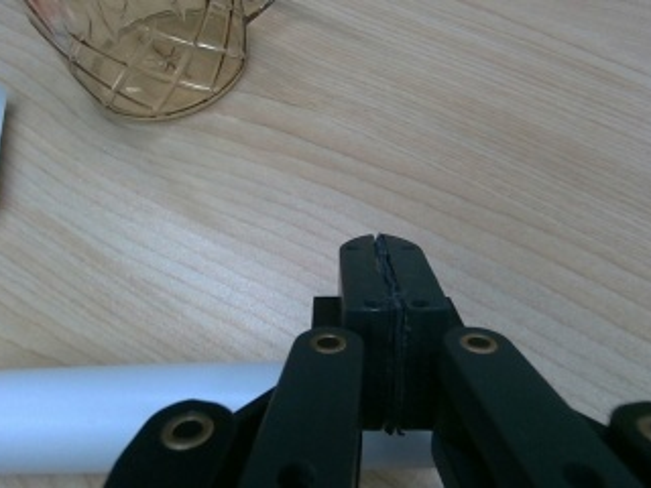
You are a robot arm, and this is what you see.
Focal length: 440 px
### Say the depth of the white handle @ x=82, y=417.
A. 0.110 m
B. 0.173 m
A.

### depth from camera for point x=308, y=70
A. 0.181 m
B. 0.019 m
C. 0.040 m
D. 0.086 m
A.

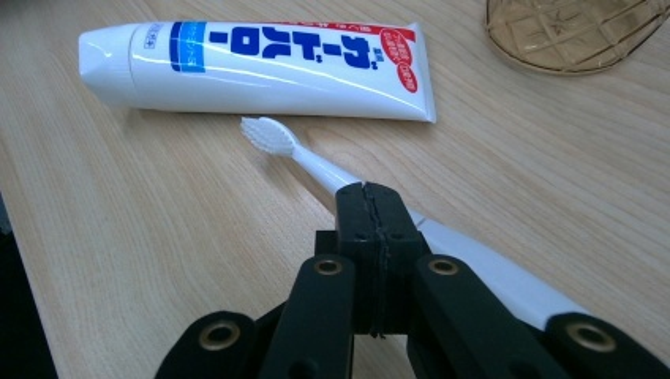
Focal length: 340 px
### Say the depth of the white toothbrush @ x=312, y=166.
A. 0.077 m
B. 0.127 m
B.

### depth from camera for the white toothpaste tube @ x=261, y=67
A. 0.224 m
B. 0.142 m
B.

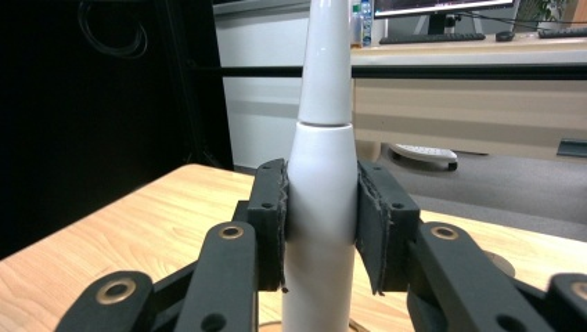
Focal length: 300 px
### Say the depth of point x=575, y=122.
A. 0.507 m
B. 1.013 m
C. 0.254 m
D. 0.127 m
B.

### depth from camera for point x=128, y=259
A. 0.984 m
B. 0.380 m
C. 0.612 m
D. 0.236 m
B.

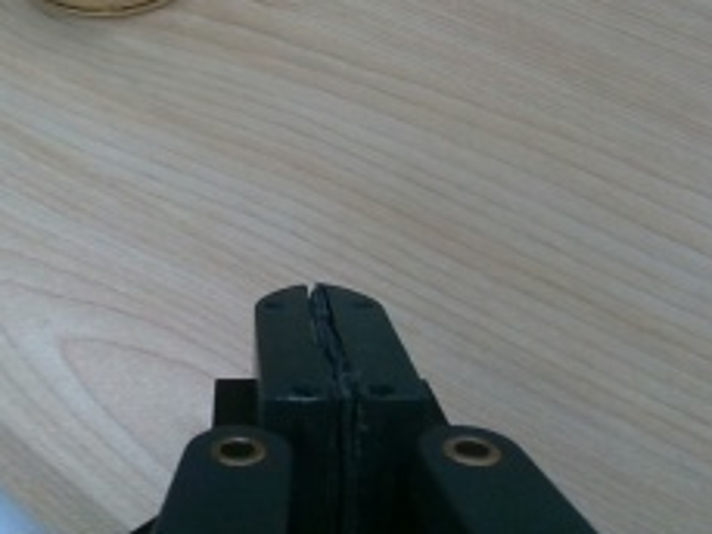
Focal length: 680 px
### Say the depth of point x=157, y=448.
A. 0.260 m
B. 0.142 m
B.

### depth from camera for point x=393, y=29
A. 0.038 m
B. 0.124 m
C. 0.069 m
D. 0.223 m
D.

